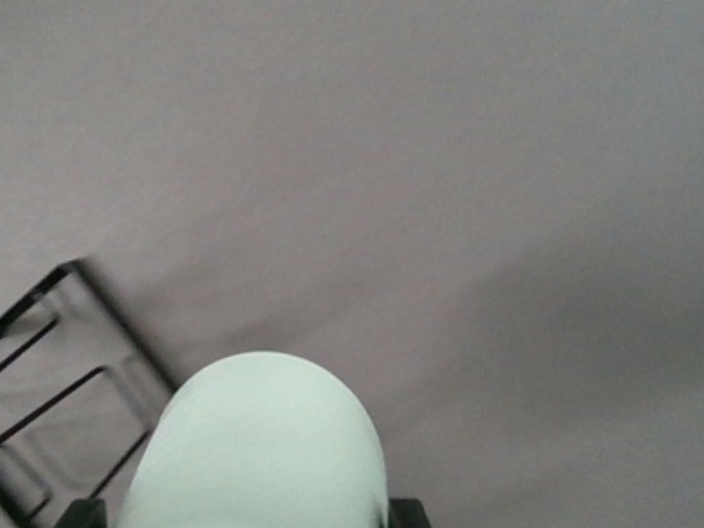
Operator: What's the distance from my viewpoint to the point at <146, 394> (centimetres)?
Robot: 36.4 cm
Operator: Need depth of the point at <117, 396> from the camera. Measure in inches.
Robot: 14.4 in
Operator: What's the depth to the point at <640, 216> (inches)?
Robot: 13.1 in
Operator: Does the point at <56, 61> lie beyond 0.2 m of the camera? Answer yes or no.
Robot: yes
